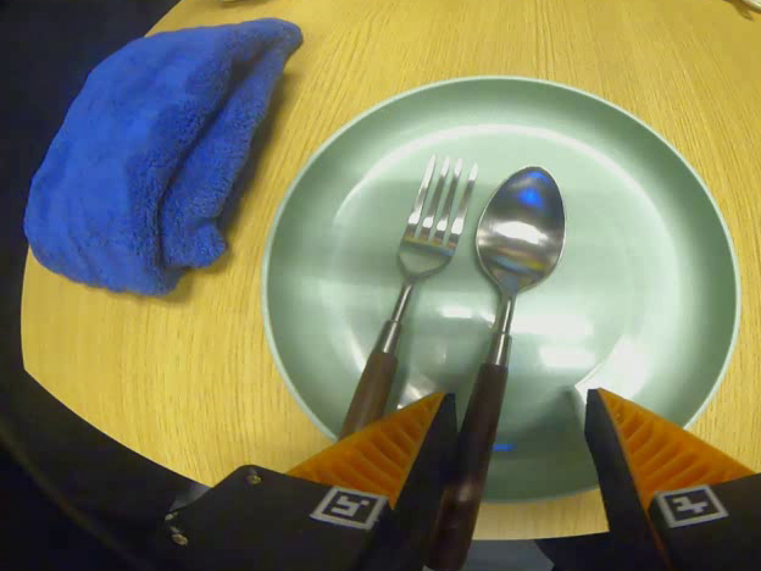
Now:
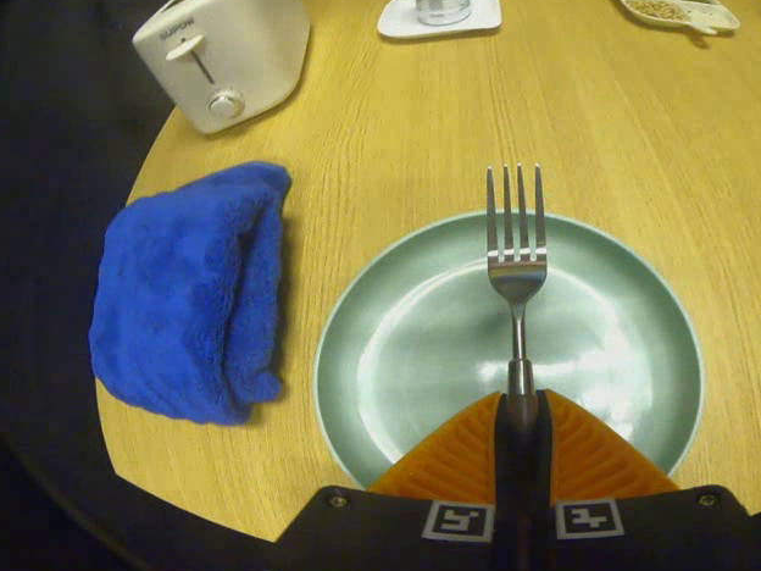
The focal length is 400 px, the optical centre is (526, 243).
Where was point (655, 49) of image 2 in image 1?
[702, 6]
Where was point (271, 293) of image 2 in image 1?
[245, 131]
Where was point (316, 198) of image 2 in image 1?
[325, 57]
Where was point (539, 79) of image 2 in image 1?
[586, 1]
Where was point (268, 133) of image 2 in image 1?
[289, 4]
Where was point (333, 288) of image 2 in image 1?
[318, 141]
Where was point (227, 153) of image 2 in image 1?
[241, 15]
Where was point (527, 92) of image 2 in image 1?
[572, 7]
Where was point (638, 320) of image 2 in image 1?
[663, 233]
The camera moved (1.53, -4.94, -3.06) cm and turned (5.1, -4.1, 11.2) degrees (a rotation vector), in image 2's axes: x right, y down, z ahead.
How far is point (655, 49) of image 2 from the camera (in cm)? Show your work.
Same point in image 1: (702, 6)
Lens distortion: too large to triangulate
Depth ~ 35.2 cm
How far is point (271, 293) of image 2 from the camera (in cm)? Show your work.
Same point in image 1: (245, 131)
Lens distortion: too large to triangulate
Depth ~ 17.8 cm
